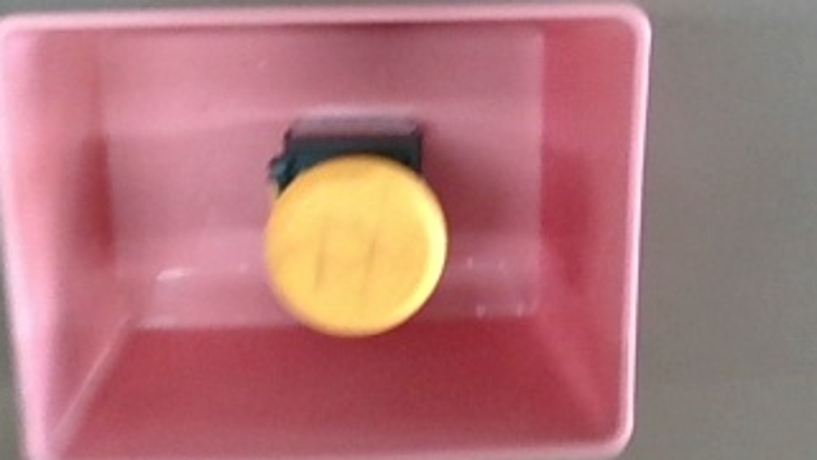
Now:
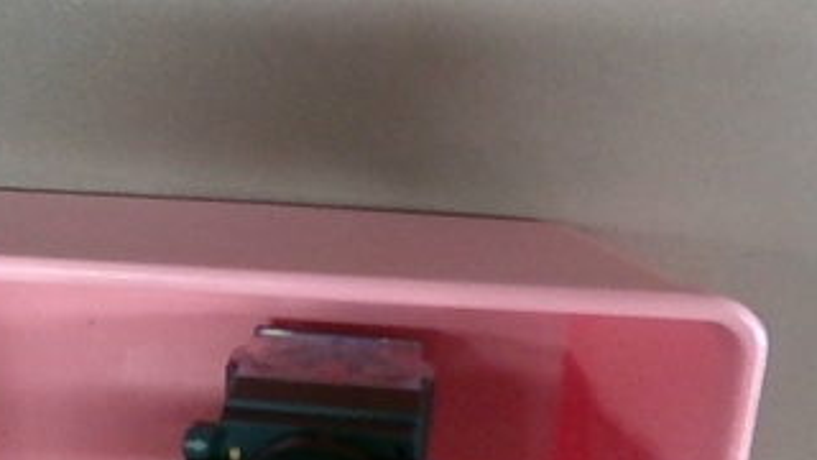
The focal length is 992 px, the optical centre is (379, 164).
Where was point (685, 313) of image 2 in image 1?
[597, 16]
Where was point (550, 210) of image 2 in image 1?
[522, 1]
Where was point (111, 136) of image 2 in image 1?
out of view
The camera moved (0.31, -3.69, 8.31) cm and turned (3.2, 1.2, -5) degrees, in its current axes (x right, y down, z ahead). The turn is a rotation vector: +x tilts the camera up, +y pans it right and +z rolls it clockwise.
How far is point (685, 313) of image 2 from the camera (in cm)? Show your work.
In image 1: (597, 16)
Lens distortion: small
Without the rotation = (597, 16) rotated by (-3.2, -1.2, 5) degrees = (584, 91)
Shift in y = 91 − 313 = -222 px
Pixels from centre = 91 − 164 = -73 px
Depth = (focal length × move down − pixels from centre × move ahead) ÷ shift = (992 × (-3.69) − (-73) × 8.31) ÷ (-222) = (-3660.48 − (-606.63)) ÷ (-222) = -3053.85 ÷ (-222) = 13.8 cm
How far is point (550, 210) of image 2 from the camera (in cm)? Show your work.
In image 1: (522, 1)
Lens distortion: small
Without the rotation = (522, 1) rotated by (-3.2, -1.2, 5) degrees = (511, 70)
Shift in y = 70 − 210 = -140 px
Pixels from centre = 70 − 164 = -94 px
Depth = (focal length × move down − pixels from centre × move ahead) ÷ shift = (992 × (-3.69) − (-94) × 8.31) ÷ (-140) = (-3660.48 − (-781.14)) ÷ (-140) = -2879.34 ÷ (-140) = 20.6 cm
